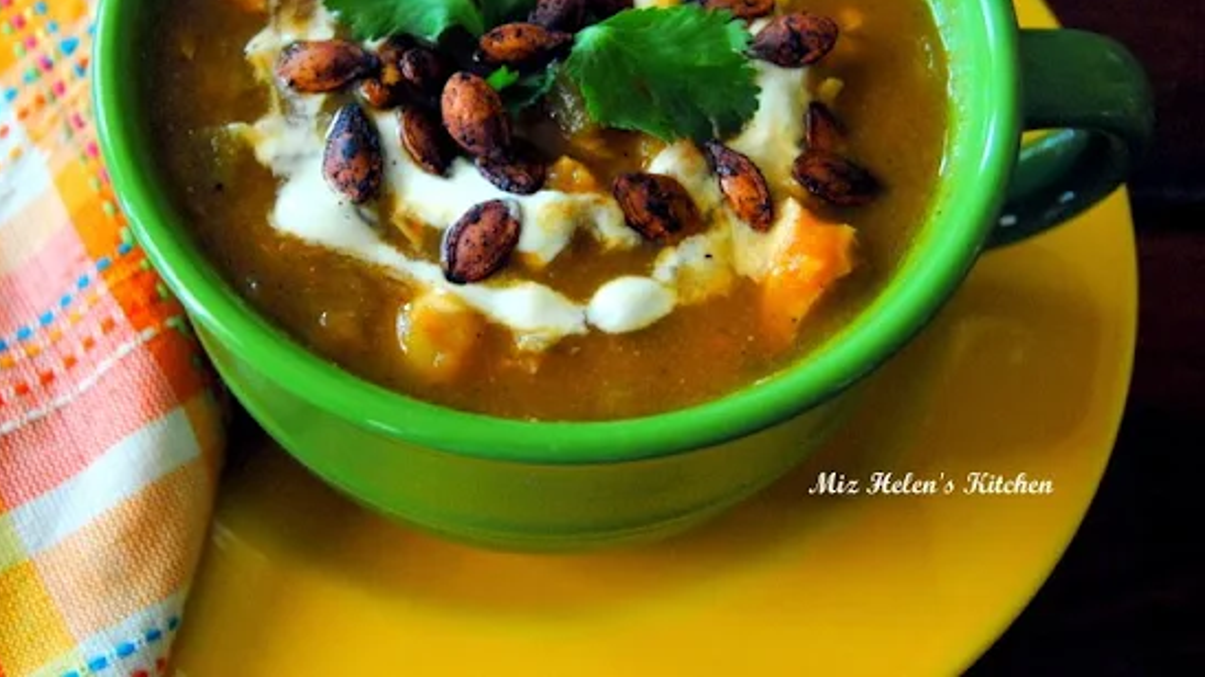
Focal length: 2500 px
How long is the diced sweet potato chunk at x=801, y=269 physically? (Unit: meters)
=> 0.017 meters.
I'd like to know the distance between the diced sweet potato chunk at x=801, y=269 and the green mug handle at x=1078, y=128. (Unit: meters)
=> 0.045 meters.
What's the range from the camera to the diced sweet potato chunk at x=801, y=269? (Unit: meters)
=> 0.325 meters.
